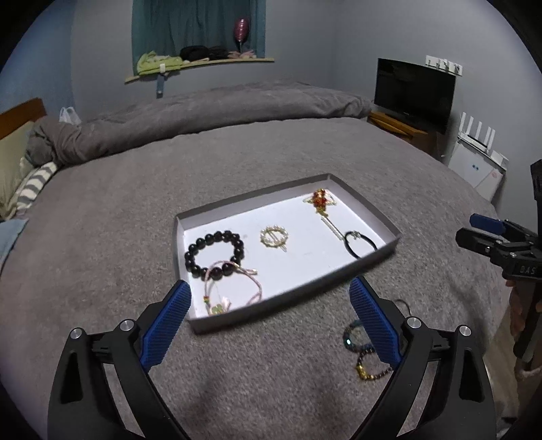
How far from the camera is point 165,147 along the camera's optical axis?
61.8cm

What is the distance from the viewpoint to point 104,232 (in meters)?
0.314

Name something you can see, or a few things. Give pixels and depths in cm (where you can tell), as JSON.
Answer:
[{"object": "pearl ring clip", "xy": [274, 236]}, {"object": "pink cord bracelet", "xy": [234, 288]}, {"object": "black bead bracelet", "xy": [214, 252]}, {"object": "black hair tie", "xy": [360, 242]}, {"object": "shallow grey tray", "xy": [237, 203], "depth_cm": 33.8}, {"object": "TV", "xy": [415, 91], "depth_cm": 97.9}]

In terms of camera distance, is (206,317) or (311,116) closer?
(206,317)

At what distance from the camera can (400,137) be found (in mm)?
1099

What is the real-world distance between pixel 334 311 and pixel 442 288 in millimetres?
189

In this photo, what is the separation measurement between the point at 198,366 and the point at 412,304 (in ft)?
0.873

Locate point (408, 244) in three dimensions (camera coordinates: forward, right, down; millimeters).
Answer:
(276, 215, 33)

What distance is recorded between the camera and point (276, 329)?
19.7cm

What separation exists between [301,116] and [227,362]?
2.947 feet

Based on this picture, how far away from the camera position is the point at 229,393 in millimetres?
144

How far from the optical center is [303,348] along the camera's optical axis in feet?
0.589

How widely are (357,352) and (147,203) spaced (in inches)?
17.41

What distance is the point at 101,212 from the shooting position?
0.360 meters

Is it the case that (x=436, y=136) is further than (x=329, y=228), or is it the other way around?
(x=436, y=136)

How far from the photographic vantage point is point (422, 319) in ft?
0.656

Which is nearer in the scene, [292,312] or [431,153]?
[292,312]

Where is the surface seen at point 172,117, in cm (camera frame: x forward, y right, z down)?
(66.1, -37.7, -40.7)
